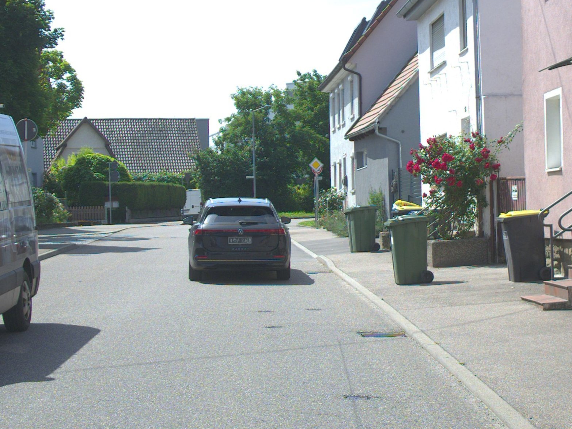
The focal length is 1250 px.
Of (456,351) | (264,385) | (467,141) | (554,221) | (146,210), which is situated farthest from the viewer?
(146,210)

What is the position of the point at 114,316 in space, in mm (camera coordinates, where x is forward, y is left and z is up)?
(15575, 2132, -1259)

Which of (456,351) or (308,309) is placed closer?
(456,351)

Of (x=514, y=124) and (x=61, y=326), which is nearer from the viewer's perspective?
(x=61, y=326)

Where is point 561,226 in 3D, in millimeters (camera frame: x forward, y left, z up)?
(18803, -4157, -183)

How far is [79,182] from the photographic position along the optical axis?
72.6m

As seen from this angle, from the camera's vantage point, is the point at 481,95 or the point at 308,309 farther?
the point at 481,95

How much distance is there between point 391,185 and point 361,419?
28.8 meters

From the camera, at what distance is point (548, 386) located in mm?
9638

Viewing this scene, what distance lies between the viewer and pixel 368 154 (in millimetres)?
42494

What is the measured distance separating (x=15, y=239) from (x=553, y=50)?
9623 millimetres

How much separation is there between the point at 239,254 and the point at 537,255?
5005 mm

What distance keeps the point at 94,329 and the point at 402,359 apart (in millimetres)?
4114

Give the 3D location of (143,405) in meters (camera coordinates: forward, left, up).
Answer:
(9.13, 1.04, -1.38)

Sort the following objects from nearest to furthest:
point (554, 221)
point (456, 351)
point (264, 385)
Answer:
point (264, 385) < point (456, 351) < point (554, 221)

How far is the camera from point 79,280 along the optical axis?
897 inches

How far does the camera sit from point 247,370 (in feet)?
35.8

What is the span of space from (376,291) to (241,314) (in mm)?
3687

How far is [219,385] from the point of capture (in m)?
10.0

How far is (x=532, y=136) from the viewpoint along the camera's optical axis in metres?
23.2

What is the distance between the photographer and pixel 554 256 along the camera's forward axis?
718 inches

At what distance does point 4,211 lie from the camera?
11361mm

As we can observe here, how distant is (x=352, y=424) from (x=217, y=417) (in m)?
0.96
